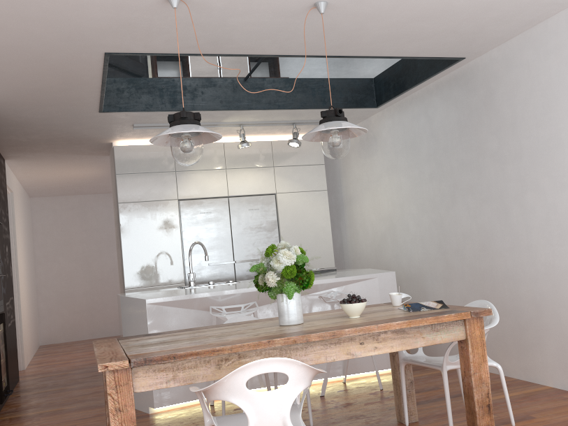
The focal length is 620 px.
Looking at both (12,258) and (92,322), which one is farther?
(92,322)

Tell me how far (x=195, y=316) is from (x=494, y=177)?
2566mm

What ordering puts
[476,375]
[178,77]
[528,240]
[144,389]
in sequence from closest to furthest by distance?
1. [144,389]
2. [476,375]
3. [528,240]
4. [178,77]

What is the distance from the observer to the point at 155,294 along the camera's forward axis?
16.5 feet

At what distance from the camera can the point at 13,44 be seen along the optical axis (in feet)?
12.2

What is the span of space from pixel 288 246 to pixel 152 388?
1.05 meters

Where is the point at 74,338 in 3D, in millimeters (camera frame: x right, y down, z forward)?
(-3580, 2143, 10624)

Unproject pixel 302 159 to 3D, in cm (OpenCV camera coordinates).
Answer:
(22, -63, 727)

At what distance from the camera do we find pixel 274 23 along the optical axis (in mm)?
3763

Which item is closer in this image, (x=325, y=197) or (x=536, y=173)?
(x=536, y=173)

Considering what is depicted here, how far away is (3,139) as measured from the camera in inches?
241

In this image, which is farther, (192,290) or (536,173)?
(192,290)

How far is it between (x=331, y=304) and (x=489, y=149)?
5.86 ft

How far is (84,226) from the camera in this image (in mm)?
10853

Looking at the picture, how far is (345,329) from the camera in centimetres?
285

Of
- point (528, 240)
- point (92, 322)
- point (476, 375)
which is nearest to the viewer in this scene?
point (476, 375)

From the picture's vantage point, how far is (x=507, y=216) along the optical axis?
466 cm

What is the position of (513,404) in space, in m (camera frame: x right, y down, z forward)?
(1.48, 1.24, 3.99)

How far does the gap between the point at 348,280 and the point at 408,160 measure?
147 cm

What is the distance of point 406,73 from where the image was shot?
18.5 ft

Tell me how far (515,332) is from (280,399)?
112 inches

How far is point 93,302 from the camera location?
10.8 meters

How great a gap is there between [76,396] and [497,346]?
3.75 m
